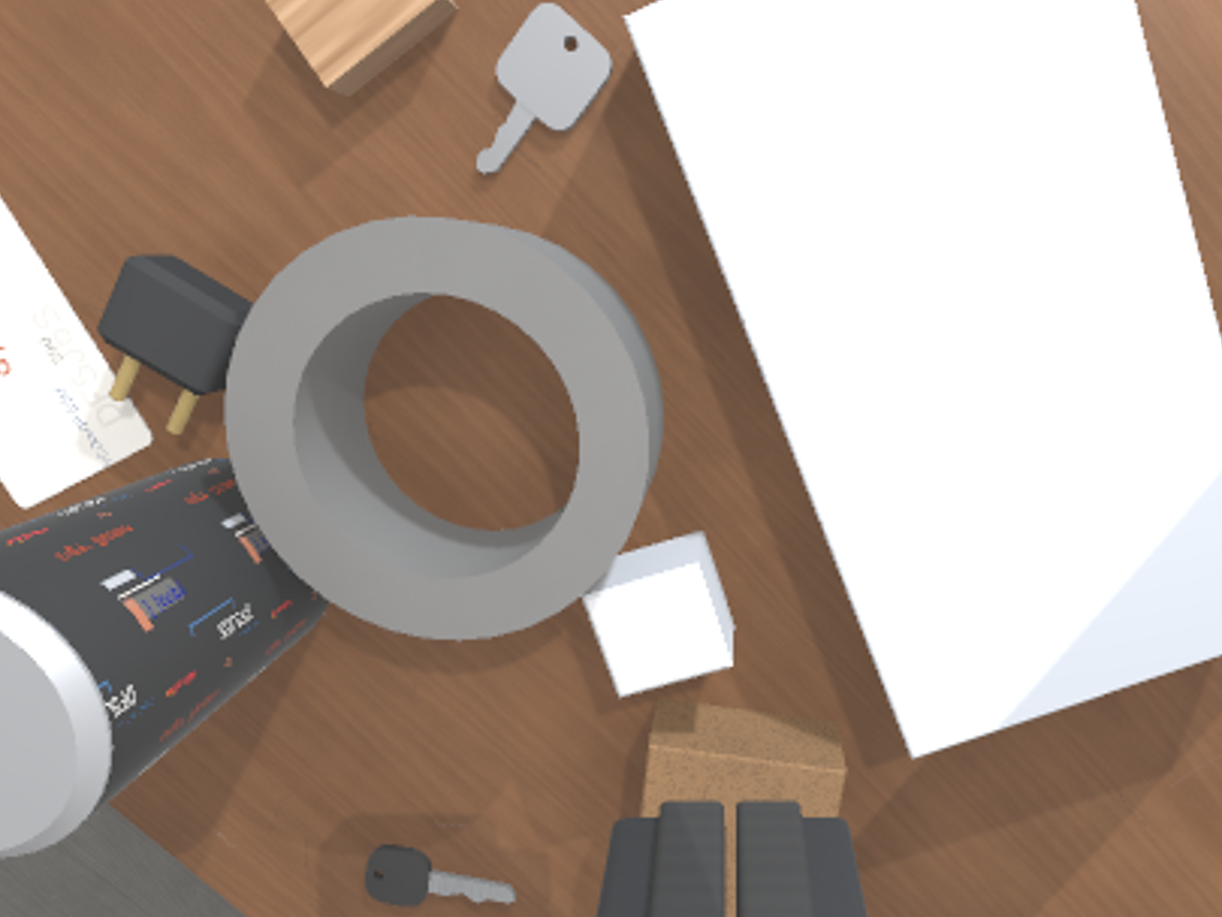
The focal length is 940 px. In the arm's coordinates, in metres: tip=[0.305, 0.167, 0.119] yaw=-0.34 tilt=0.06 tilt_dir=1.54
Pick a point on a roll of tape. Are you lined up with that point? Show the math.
Roll of tape: pixel (339, 469)
Spot straight below the gripper: (738, 454)
Error right in the image ~ -0.116 m
Error up in the image ~ 0.004 m
Image right, in the arm's axes = (cos(yaw), sin(yaw)) = (cos(-0.34), sin(-0.34)) = (0.943, -0.333)
Image up, in the arm's axes = (-sin(yaw), cos(yaw)) = (0.333, 0.943)
Move = error right * image right + error up * image up = -0.116 * (0.943, -0.333) + 0.004 * (0.333, 0.943) = (-0.108, 0.042) m
New position = tip + move = (0.305, 0.167) + (-0.108, 0.042) = (0.197, 0.209) m
Distance to move = sqrt((-0.108)**2 + 0.042**2) = 0.116 m
Lined up (within 0.02 m)? 0.116 >= 0.02, so no
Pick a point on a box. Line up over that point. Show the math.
Box: pixel (976, 321)
Spot straight below the gripper: (738, 454)
Error right in the image ~ 0.064 m
Error up in the image ~ 0.042 m
Image right, in the arm's axes = (cos(yaw), sin(yaw)) = (cos(-0.34), sin(-0.34)) = (0.943, -0.333)
Image up, in the arm's axes = (-sin(yaw), cos(yaw)) = (0.333, 0.943)
Move = error right * image right + error up * image up = 0.064 * (0.943, -0.333) + 0.042 * (0.333, 0.943) = (0.074, 0.018) m
New position = tip + move = (0.305, 0.167) + (0.074, 0.018) = (0.379, 0.185) m
Distance to move = sqrt(0.074**2 + 0.018**2) = 0.076 m
Lined up before moving (within 0.02 m)? 0.076 >= 0.02, so no
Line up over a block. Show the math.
Block: pixel (662, 616)
Spot straight below the gripper: (738, 454)
Error right in the image ~ -0.023 m
Error up in the image ~ -0.040 m
Image right, in the arm's axes = (cos(yaw), sin(yaw)) = (cos(-0.34), sin(-0.34)) = (0.943, -0.333)
Image up, in the arm's axes = (-sin(yaw), cos(yaw)) = (0.333, 0.943)
Move = error right * image right + error up * image up = -0.023 * (0.943, -0.333) + (-0.040) * (0.333, 0.943) = (-0.035, -0.030) m
New position = tip + move = (0.305, 0.167) + (-0.035, -0.030) = (0.270, 0.137) m
Distance to move = sqrt((-0.035)**2 + (-0.030)**2) = 0.046 m
Lined up before moving (within 0.02 m)? 0.046 >= 0.02, so no
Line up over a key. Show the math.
Key: pixel (547, 79)
Spot straight below the gripper: (738, 454)
Error right in the image ~ -0.052 m
Error up in the image ~ 0.108 m
Image right, in the arm's axes = (cos(yaw), sin(yaw)) = (cos(-0.34), sin(-0.34)) = (0.943, -0.333)
Image up, in the arm's axes = (-sin(yaw), cos(yaw)) = (0.333, 0.943)
Move = error right * image right + error up * image up = -0.052 * (0.943, -0.333) + 0.108 * (0.333, 0.943) = (-0.013, 0.119) m
New position = tip + move = (0.305, 0.167) + (-0.013, 0.119) = (0.292, 0.286) m
Distance to move = sqrt((-0.013)**2 + 0.119**2) = 0.120 m
Lined up before moving (within 0.02 m)? 0.120 >= 0.02, so no
